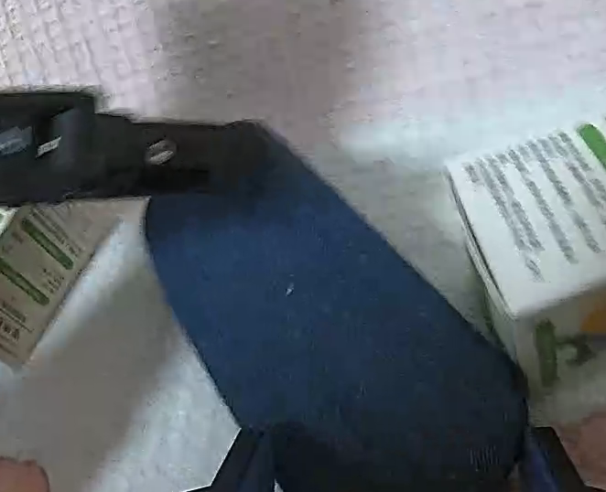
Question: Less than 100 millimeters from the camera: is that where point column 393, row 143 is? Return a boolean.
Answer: False

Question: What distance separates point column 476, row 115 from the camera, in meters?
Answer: 0.227

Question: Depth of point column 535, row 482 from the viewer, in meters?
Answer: 0.098

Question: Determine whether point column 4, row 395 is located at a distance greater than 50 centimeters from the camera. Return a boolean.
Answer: False

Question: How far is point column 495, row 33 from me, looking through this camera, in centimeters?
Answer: 22.3

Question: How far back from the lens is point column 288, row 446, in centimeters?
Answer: 12.8

